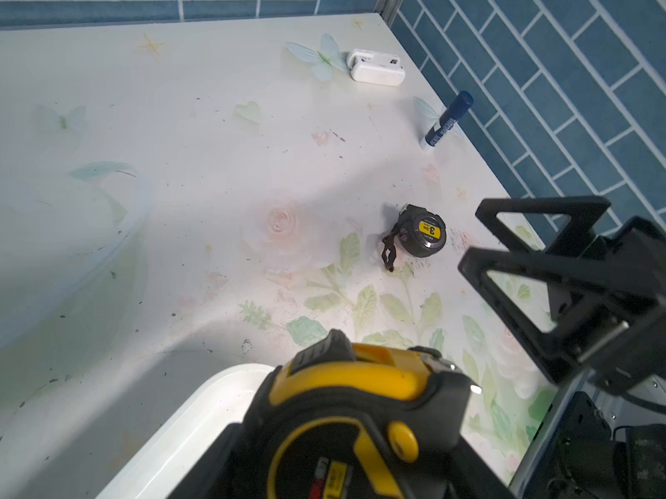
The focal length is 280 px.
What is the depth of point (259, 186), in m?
0.340
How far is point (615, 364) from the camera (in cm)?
12.1
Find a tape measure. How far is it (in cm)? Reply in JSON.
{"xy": [419, 227], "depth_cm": 36.0}
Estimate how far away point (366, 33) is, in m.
0.532
